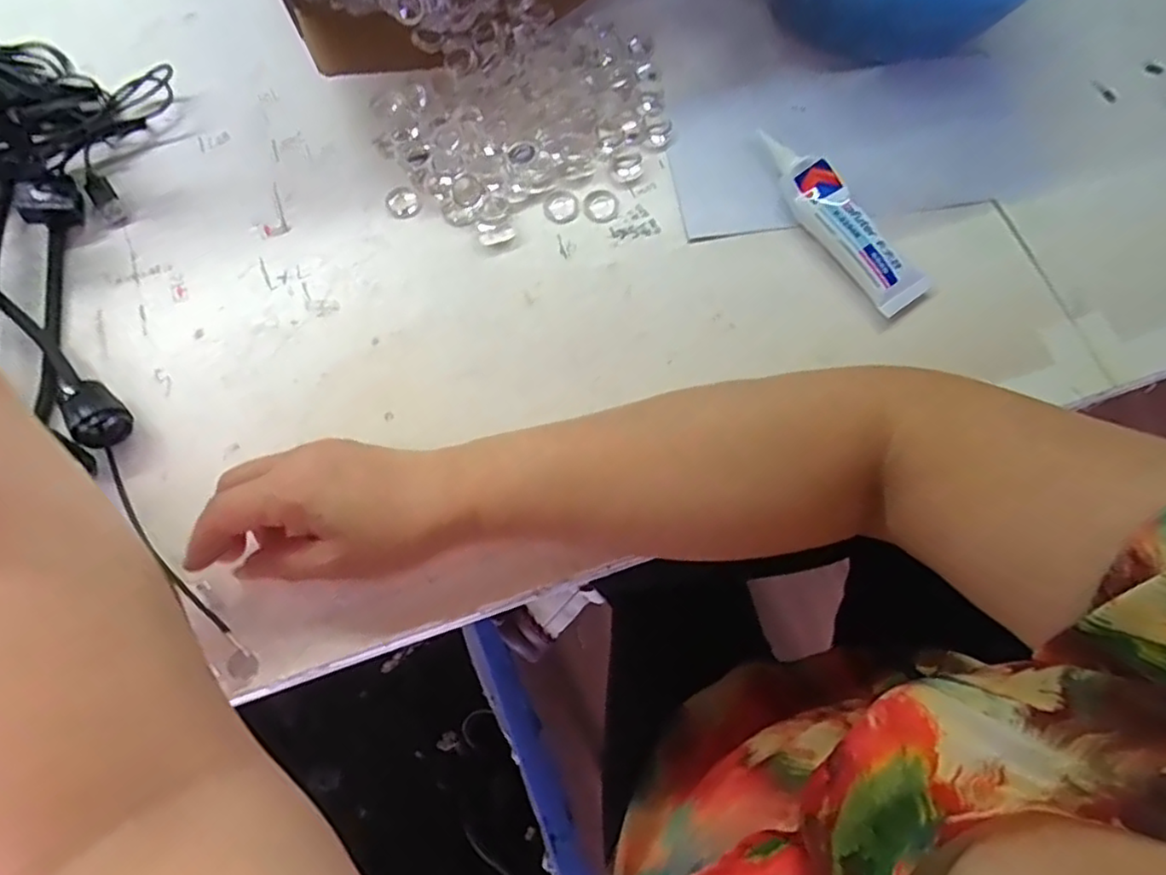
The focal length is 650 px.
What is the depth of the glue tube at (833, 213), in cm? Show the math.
Endpoints: (761, 131), (909, 305)
True size ≈ 13.9 cm
Size in the image = √((909 - 761)² + (305 - 131)²) = 228 px
Distance = focal length · true size / size in the image = 650 · 13.9 / 228 = 39.6 cm
